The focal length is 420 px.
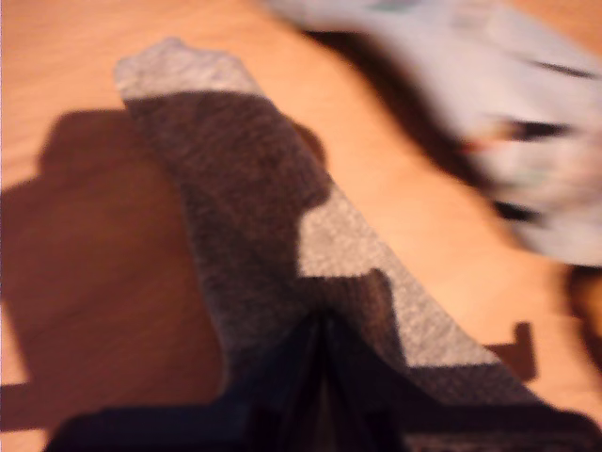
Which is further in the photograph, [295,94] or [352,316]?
[295,94]

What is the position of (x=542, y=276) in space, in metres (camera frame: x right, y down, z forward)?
(0.081, 0.016, 0.148)

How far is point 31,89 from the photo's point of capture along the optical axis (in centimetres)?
13.6

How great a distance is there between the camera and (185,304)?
0.134 meters

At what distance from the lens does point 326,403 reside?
0.112 metres

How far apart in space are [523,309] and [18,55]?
0.613ft

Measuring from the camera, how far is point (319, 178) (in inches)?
5.18

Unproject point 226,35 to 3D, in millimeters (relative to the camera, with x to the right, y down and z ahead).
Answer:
(-28, -67, 146)

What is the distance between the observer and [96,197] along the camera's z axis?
13.5 cm

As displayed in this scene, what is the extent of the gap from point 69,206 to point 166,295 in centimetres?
4.1

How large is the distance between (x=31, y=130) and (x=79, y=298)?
0.181 feet

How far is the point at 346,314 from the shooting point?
0.411 feet

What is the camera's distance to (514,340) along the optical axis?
0.145m

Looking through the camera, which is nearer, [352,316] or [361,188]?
[352,316]

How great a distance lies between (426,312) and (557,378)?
5.8 cm

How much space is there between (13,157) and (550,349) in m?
0.186

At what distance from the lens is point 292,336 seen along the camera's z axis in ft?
0.367

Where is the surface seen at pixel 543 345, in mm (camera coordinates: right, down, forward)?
(80, 39, 146)

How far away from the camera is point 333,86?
14.9 centimetres

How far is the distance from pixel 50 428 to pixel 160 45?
122mm
